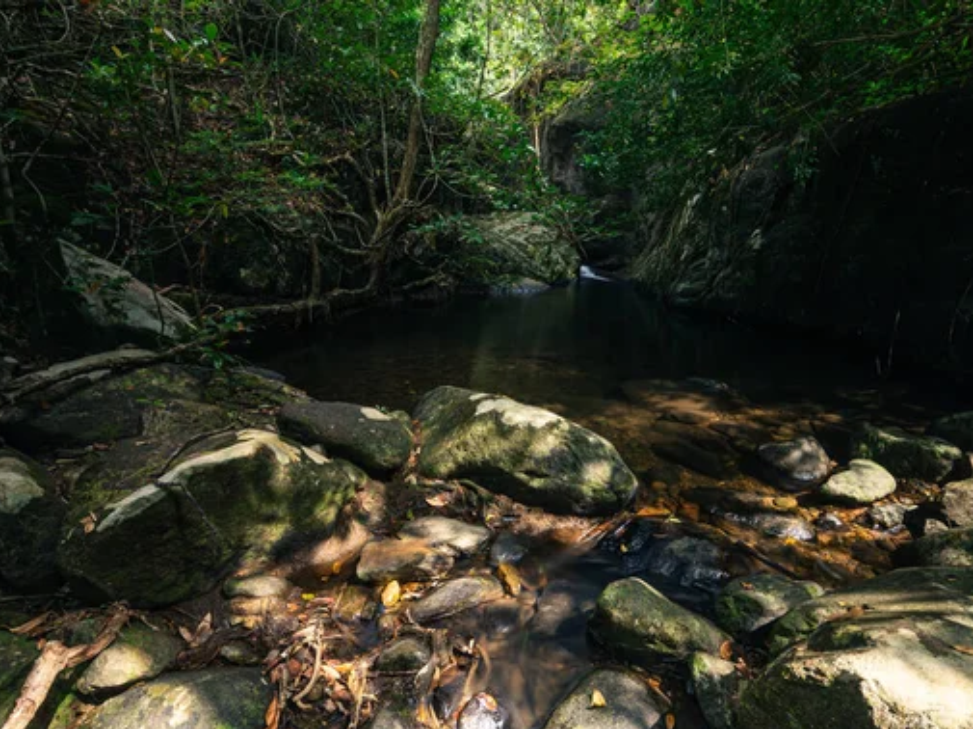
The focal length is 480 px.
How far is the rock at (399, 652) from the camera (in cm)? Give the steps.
Endpoints: (375, 658), (432, 654)
Physical size ≈ 27.4 cm
Apparent size = √((432 − 375)² + (658 − 654)²) = 57 px
Distance = focal length × physical size / apparent size = 480 × 27.4 / 57 = 230.7 cm
